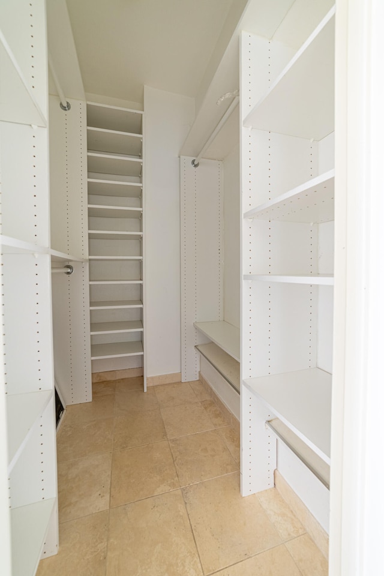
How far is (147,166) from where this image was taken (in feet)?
6.95

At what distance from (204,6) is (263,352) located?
2.12 metres

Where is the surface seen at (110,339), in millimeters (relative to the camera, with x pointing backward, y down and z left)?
(-2432, 540, 856)

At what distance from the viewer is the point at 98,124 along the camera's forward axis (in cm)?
214

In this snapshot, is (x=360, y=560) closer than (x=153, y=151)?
Yes

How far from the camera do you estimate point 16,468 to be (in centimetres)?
86

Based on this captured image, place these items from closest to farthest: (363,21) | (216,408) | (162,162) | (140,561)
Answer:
(363,21), (140,561), (216,408), (162,162)

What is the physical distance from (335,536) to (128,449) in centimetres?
124

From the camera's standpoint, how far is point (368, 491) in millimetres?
448

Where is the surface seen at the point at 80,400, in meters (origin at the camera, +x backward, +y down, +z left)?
(-1.96, 0.95, 0.94)

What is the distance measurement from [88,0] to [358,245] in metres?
2.13

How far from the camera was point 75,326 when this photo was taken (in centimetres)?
194

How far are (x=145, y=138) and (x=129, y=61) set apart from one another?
520mm

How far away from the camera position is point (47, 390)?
0.90 m

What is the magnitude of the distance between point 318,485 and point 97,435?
132 centimetres

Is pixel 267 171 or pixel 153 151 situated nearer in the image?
pixel 267 171

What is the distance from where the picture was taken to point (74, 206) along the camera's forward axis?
1889mm

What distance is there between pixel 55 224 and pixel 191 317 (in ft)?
4.63

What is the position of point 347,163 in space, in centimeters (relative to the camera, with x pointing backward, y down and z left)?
(-47, -25, -32)

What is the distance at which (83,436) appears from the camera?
1.54 metres

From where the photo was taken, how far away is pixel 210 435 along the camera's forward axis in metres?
1.53

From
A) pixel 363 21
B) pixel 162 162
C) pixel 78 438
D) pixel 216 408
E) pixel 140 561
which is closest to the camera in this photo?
pixel 363 21

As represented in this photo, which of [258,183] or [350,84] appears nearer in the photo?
[350,84]
